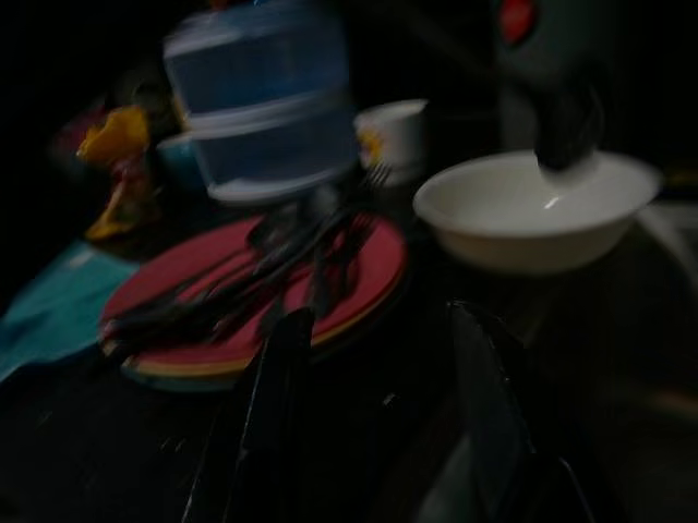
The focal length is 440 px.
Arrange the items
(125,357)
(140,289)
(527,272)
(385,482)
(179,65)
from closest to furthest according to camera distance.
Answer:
(385,482) < (125,357) < (527,272) < (140,289) < (179,65)

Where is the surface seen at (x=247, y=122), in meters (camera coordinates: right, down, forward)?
(-0.122, -0.157, 0.530)

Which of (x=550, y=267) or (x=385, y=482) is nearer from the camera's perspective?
(x=385, y=482)

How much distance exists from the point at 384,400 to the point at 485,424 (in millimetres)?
152

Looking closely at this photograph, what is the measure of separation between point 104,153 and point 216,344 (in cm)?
40.4

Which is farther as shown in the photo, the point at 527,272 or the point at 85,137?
the point at 85,137

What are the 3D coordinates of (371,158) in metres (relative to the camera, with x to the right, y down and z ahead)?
(0.028, -0.114, 0.530)

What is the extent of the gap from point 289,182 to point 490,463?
518 millimetres

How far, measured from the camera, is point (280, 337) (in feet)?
0.30

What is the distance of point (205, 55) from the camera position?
51.2 centimetres

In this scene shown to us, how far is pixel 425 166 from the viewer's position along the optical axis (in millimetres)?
544

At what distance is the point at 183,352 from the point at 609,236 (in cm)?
26.4

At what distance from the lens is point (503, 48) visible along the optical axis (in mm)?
396

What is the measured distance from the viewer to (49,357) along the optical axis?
320mm

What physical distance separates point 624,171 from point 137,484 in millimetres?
346

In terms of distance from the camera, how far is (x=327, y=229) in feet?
1.17

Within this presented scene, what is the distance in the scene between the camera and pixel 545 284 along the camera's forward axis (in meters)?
0.32

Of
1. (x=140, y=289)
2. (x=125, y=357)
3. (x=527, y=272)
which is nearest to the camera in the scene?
(x=125, y=357)

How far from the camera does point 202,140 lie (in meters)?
0.57

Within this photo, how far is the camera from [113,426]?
24.9 cm

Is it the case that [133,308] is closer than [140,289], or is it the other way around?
[133,308]

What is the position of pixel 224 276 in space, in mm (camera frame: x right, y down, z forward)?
(-96, 18, 340)

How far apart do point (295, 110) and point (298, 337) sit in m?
0.48
